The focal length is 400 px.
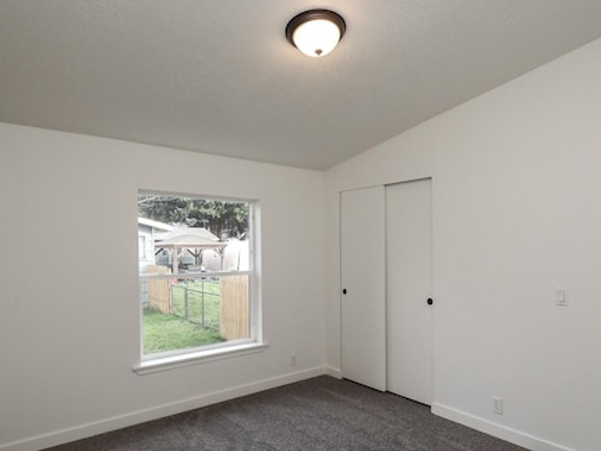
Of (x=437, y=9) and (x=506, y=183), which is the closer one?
(x=437, y=9)

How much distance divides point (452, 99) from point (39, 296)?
137 inches

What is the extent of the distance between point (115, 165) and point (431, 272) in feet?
9.29

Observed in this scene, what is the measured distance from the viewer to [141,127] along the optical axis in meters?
3.22

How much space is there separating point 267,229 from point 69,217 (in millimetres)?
1757

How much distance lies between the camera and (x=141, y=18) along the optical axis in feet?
6.94

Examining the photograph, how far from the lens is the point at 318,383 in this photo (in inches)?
166

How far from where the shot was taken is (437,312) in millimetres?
3395

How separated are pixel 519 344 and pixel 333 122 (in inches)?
90.1

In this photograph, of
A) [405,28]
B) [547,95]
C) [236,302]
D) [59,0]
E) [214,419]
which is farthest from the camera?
[236,302]

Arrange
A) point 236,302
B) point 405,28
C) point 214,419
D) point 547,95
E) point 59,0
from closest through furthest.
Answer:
point 59,0, point 405,28, point 547,95, point 214,419, point 236,302

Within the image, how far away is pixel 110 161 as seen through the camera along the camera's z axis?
335 centimetres

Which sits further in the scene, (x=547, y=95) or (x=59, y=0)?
(x=547, y=95)

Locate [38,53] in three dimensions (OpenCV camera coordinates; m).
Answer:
(-1.40, -0.92, 2.31)

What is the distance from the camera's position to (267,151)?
3926mm

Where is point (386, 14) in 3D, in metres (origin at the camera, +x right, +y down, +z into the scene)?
(0.47, -1.13, 2.21)

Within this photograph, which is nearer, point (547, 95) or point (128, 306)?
point (547, 95)

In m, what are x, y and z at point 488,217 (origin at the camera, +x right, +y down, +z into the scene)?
(1.47, -0.06, 3.05)

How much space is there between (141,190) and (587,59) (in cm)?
346

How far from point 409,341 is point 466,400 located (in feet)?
2.48

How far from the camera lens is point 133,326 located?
11.1ft

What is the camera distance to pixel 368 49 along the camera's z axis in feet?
8.25

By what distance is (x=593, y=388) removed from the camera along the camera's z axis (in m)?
2.42
